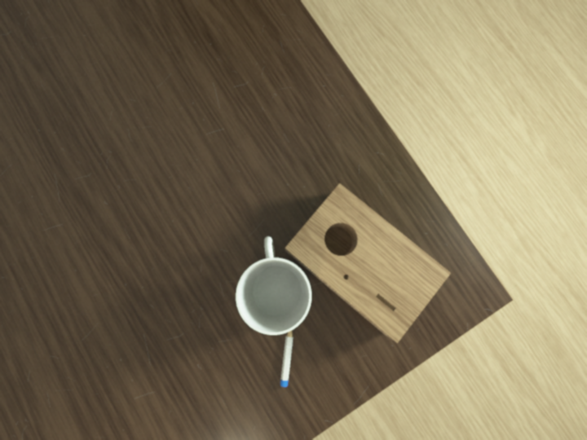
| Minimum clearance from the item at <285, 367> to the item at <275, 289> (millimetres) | 12 mm |
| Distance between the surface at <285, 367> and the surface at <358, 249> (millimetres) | 209 mm |
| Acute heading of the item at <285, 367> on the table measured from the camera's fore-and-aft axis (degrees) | 4 deg |
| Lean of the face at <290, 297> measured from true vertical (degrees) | 90 deg |
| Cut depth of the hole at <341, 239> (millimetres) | 47 mm |
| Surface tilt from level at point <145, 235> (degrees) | 0 deg |
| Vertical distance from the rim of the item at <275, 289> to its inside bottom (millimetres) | 101 mm |
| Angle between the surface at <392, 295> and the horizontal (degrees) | 0 deg |
